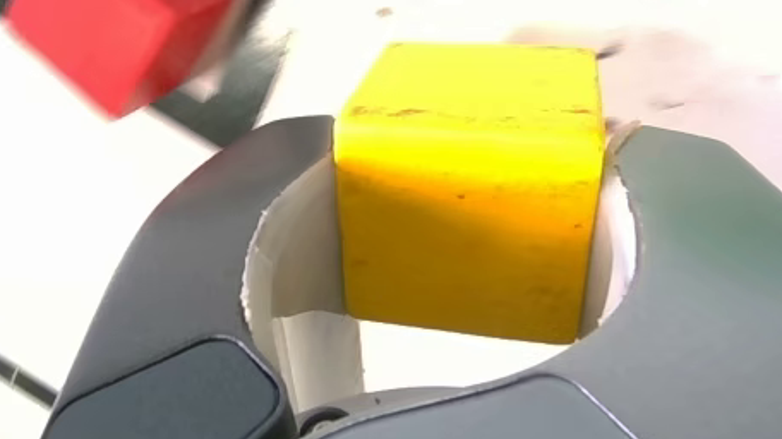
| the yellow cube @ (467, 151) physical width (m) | 0.037 |
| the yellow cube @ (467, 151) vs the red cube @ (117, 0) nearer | yellow cube |
